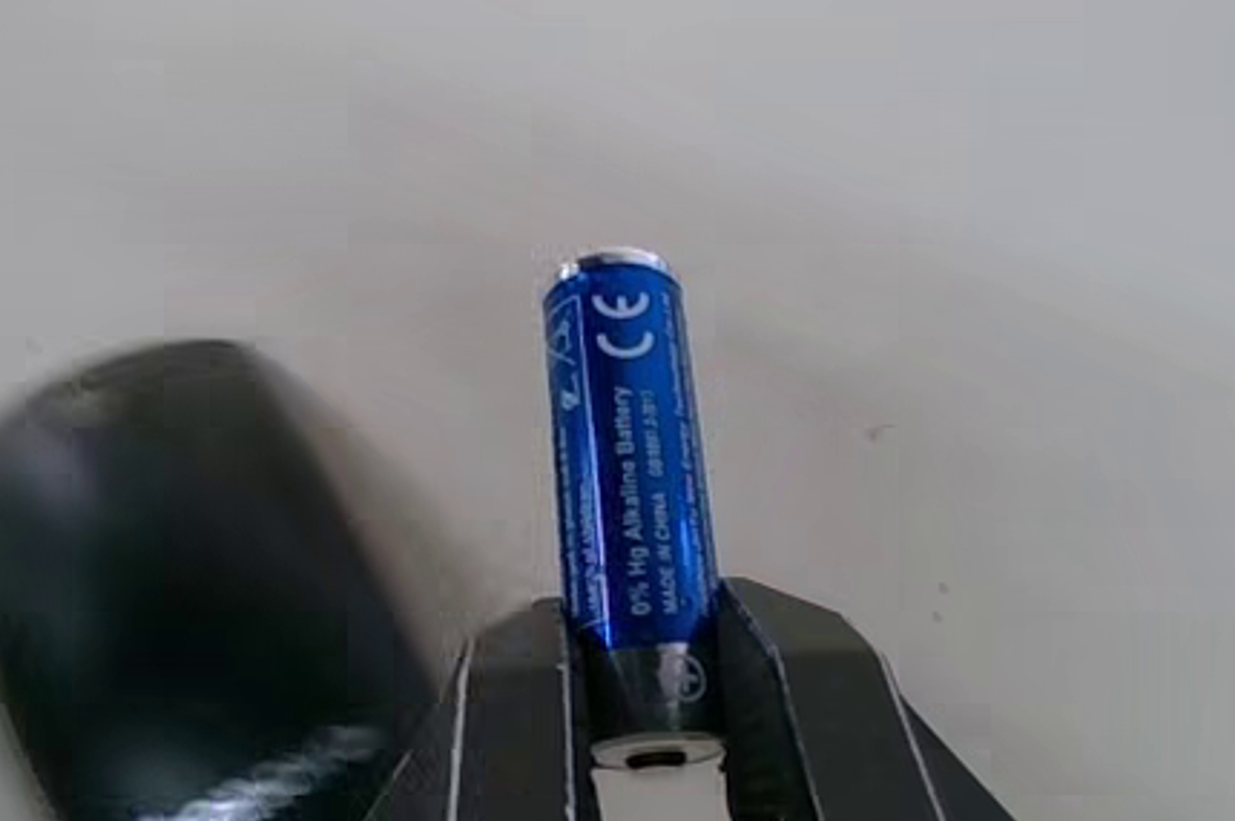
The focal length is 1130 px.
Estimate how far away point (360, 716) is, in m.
0.142
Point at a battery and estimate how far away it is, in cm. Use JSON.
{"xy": [624, 452], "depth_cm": 10.1}
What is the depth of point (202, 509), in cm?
15.4
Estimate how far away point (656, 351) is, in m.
0.106
